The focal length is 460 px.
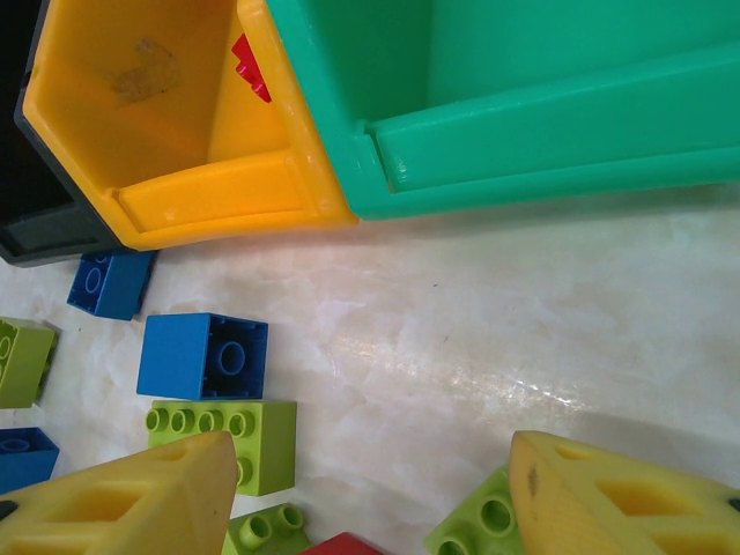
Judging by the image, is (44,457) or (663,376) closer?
(663,376)

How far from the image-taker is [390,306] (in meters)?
0.165

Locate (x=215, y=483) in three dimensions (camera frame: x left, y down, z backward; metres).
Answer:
(0.028, 0.037, -0.082)

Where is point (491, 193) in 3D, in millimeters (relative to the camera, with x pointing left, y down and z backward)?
(-32, -24, -121)

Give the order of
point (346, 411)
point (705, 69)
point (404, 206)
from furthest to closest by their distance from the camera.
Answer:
1. point (346, 411)
2. point (404, 206)
3. point (705, 69)

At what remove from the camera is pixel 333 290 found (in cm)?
18.0

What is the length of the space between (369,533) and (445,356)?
0.065 m

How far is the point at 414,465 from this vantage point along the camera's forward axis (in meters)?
0.149

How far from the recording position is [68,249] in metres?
0.229

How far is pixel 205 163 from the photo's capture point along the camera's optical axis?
0.230 meters

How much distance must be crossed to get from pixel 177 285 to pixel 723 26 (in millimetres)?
234

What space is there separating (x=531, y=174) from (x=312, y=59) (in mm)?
62

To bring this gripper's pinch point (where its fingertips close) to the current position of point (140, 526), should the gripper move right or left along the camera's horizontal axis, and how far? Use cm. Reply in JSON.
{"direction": "left", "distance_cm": 3.0}

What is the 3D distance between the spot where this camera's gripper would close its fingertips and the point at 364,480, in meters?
0.071

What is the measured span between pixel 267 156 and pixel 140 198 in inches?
2.75

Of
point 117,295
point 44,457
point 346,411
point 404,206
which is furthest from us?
point 44,457

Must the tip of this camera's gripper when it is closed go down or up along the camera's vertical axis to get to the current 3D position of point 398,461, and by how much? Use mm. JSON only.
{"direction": "down", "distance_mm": 25}

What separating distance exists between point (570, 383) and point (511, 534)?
44mm

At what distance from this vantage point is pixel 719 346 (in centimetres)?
11.4

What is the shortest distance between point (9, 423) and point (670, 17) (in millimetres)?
394

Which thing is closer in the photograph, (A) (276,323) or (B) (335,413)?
(B) (335,413)

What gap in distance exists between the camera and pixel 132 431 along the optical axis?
22.5cm

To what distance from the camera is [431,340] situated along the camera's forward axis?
0.154m

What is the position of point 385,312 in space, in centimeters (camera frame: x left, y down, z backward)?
(-0.6, 1.1, -16.6)

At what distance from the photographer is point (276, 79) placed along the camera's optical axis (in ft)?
0.397

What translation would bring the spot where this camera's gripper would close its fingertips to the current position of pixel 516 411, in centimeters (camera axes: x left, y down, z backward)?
(-4.3, 0.3, -4.3)

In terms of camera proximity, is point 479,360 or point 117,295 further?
point 117,295
